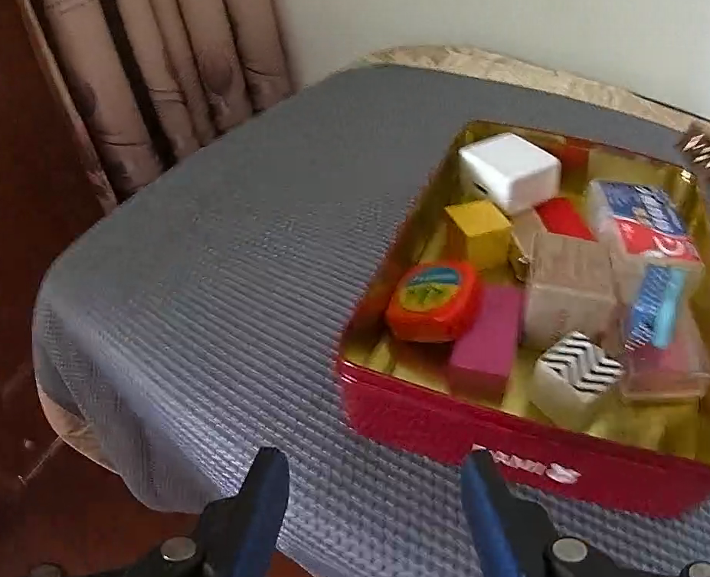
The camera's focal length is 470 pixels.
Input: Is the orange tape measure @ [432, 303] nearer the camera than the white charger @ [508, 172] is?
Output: yes
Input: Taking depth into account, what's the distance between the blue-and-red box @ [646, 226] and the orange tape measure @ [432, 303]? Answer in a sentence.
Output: A string stretched from the blue-and-red box @ [646, 226] to the orange tape measure @ [432, 303] would measure 149 millimetres.
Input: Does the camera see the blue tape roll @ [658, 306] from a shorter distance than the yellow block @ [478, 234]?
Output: yes
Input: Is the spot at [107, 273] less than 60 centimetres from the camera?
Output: yes
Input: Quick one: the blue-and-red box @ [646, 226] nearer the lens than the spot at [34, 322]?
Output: yes
